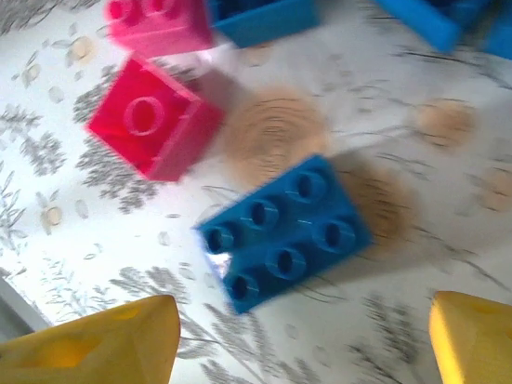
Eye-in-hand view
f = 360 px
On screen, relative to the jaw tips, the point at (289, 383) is lower.
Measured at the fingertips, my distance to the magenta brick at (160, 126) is 0.07 metres.
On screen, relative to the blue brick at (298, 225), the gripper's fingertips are lower.
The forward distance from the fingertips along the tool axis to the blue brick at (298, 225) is 0.02 metres.
